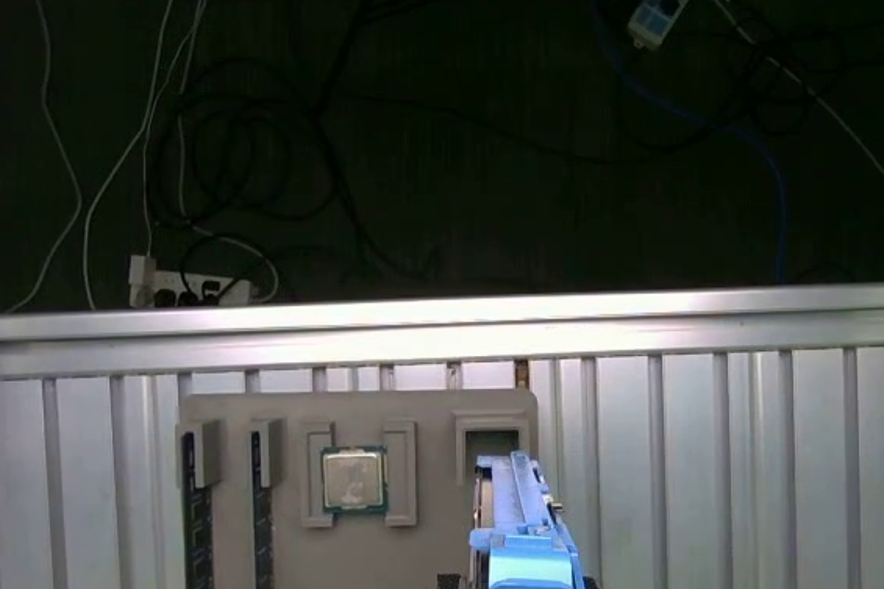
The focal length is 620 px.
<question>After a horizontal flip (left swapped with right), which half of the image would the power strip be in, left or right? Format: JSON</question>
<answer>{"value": "right"}</answer>
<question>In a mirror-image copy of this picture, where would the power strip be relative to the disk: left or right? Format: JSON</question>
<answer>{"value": "right"}</answer>
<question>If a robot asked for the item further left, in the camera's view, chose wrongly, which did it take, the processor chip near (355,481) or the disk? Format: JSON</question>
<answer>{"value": "the disk"}</answer>
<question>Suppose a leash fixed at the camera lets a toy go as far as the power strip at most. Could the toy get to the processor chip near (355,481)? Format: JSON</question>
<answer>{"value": "yes"}</answer>
